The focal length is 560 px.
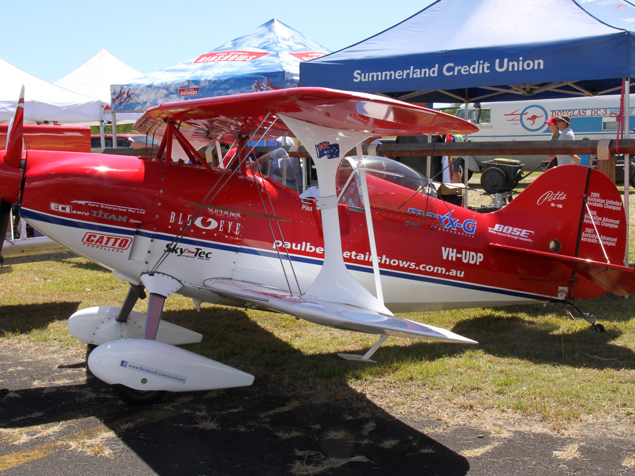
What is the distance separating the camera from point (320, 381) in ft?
13.7

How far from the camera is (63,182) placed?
3900 millimetres

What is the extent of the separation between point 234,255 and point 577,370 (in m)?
2.72

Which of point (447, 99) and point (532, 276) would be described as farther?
point (447, 99)

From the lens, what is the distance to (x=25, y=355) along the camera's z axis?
469 cm

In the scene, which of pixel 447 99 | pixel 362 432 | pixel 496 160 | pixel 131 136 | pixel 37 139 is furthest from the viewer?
pixel 496 160

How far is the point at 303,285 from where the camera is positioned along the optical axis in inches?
176

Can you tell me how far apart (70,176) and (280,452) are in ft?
7.81

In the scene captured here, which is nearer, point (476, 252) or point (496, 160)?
point (476, 252)

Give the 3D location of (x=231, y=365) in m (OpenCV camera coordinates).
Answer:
(-0.70, 1.03, 4.51)

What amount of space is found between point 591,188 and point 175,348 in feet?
12.9

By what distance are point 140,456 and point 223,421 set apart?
0.61 meters

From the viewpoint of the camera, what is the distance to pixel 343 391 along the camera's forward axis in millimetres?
4010

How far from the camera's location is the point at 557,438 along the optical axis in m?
3.30

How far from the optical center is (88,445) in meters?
3.18

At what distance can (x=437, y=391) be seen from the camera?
13.0 ft

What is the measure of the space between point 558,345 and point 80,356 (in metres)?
4.06

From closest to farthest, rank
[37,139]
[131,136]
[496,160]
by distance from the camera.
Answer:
[37,139]
[131,136]
[496,160]

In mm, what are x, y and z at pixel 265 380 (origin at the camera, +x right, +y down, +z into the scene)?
(-396, 1078, 4232)

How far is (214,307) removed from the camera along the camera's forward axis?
6.35 m

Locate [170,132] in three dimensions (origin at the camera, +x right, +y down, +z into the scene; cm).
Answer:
(-114, -81, 430)

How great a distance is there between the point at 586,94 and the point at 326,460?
29.0 ft
